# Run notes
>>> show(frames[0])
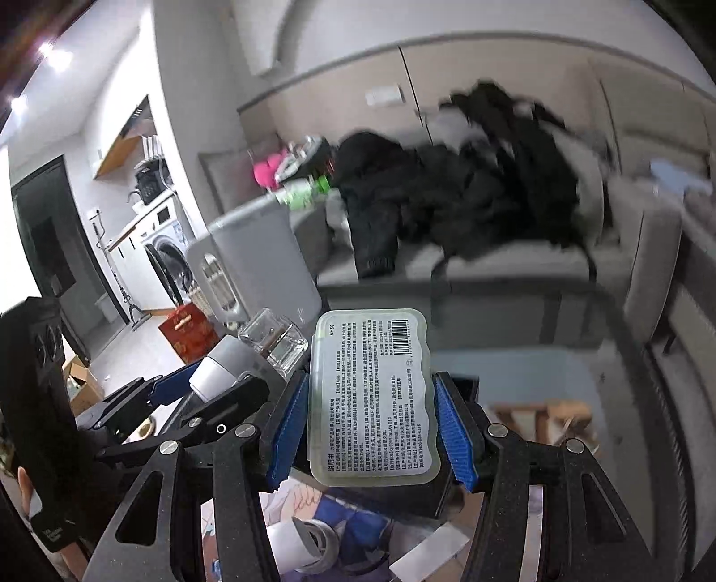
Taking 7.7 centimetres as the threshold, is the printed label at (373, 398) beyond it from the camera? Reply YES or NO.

YES

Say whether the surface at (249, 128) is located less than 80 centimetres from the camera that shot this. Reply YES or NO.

NO

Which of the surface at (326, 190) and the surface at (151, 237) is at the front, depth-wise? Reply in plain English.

The surface at (326, 190) is in front.

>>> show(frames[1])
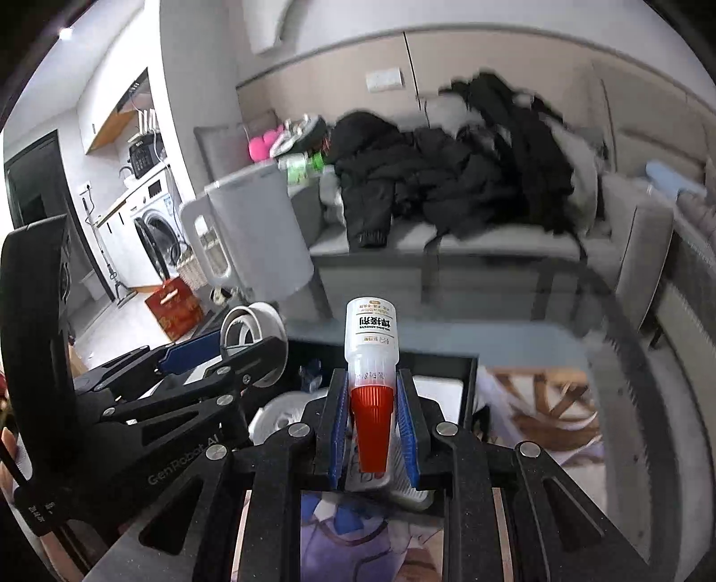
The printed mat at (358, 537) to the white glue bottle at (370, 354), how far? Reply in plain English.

Looks like 16.3 centimetres.

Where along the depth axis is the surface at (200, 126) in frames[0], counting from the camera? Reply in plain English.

About 101.1 centimetres from the camera.

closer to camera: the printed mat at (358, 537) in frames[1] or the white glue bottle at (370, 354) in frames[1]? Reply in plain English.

The white glue bottle, I think.

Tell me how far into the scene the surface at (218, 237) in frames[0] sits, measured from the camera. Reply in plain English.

Close to 37.5 centimetres.

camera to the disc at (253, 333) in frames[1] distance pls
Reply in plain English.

It's 16.0 centimetres away.

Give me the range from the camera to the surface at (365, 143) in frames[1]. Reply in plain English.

Close to 89.9 centimetres.

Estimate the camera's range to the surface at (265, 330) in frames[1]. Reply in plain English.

The camera is 15.8 centimetres from the surface at (265, 330) in frames[1].

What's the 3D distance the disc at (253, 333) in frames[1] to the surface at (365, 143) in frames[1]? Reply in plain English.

About 98.0 centimetres.

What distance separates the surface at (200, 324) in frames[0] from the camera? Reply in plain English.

Around 126.1 centimetres.

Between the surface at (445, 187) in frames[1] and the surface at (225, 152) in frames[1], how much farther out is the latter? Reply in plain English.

The surface at (225, 152) in frames[1] is 32.6 centimetres farther back.

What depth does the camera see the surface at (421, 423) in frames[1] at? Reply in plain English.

I'd say 8.2 centimetres.

